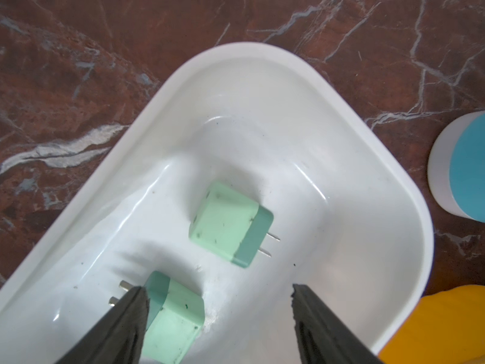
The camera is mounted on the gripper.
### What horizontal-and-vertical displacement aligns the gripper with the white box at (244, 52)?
Right 0.4 inches, up 3.7 inches

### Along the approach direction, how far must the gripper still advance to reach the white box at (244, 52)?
Approx. 1.5 inches

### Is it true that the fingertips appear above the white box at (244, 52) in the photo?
No

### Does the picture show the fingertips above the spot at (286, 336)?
Yes

